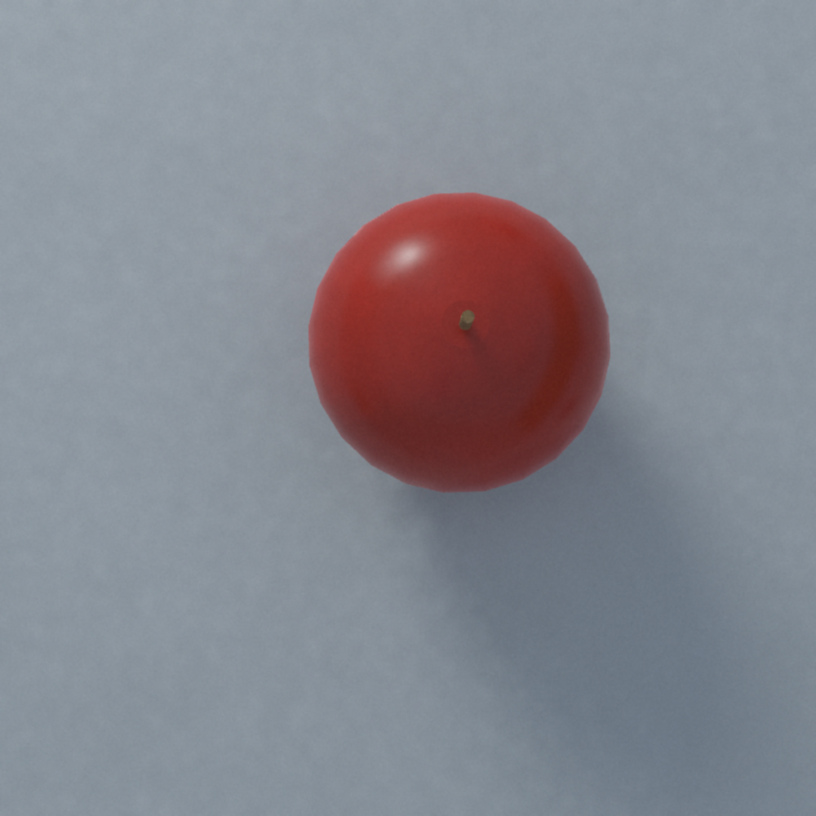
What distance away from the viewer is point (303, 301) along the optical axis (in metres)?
0.306

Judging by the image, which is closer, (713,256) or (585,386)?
(585,386)

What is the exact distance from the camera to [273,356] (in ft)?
1.001

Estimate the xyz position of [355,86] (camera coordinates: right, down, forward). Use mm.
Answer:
(-13, -82, 310)

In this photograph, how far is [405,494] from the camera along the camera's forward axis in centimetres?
30.3

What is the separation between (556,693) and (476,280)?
113mm

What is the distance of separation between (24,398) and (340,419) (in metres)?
0.093

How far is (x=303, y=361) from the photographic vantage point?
1.001 feet

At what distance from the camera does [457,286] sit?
0.244m

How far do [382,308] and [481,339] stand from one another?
0.021 metres

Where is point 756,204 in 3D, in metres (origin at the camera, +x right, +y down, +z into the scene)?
(0.088, -0.052, 0.308)

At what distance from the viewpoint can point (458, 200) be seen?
259 millimetres

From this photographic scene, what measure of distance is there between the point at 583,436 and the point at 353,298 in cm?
8.2

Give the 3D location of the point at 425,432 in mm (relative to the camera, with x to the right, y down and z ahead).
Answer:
(4, 5, 248)

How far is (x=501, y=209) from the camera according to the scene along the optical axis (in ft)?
0.842

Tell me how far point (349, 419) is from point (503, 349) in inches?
1.46

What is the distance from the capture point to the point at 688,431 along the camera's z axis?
0.304 meters

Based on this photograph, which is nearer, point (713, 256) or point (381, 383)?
point (381, 383)

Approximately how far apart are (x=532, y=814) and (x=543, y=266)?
137 mm

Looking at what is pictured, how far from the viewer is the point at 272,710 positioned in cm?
29.9
